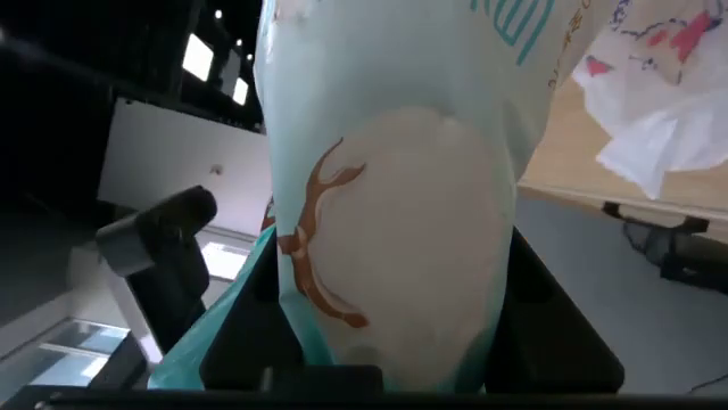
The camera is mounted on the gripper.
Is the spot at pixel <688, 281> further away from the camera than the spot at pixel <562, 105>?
Yes
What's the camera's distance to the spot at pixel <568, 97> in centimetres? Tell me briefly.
Close to 45.2 centimetres.
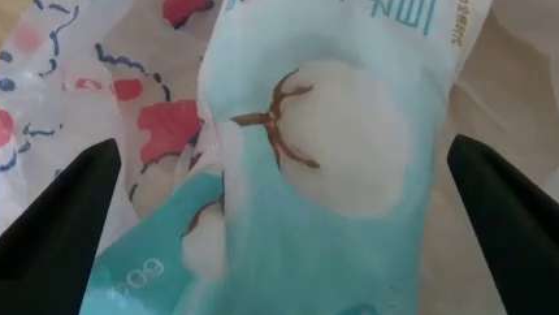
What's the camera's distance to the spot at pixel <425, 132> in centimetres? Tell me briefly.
Close to 12.1 centimetres.
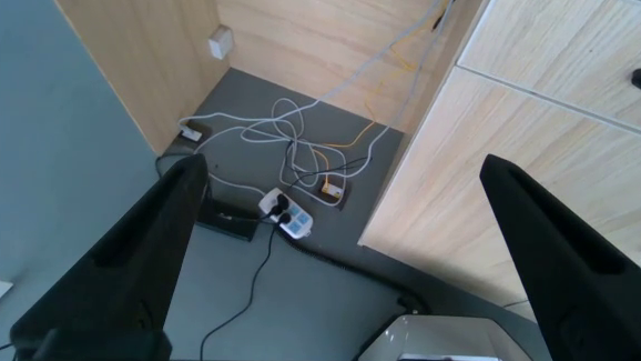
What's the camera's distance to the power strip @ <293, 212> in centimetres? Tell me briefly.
Close to 102.4 centimetres.
